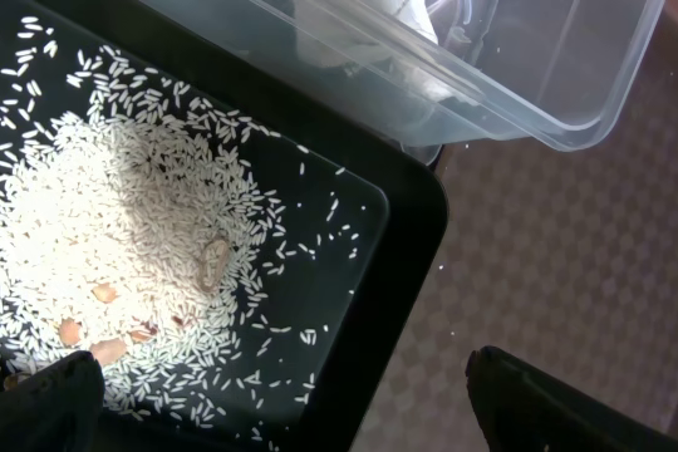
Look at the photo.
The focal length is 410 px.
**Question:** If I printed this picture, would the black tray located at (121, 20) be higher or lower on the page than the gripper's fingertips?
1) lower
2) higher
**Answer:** 2)

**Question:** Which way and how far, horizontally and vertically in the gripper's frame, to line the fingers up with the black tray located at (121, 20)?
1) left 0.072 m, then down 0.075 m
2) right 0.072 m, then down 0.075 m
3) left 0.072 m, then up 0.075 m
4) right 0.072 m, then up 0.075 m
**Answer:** 3)

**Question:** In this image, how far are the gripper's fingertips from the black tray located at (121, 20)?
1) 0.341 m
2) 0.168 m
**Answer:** 2)

